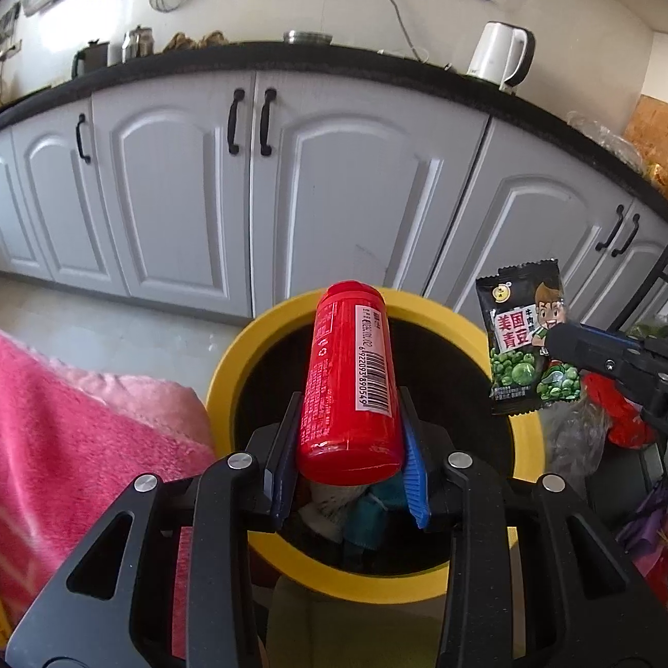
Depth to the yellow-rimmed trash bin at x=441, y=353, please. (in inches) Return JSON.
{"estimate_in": 12.5}
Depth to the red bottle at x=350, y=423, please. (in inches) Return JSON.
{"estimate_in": 3.5}
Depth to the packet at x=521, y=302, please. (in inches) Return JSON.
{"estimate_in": 5.8}
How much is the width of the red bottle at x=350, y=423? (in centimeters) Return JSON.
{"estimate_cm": 3.1}
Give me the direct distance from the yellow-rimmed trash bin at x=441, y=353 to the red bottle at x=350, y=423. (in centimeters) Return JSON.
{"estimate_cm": 24.9}
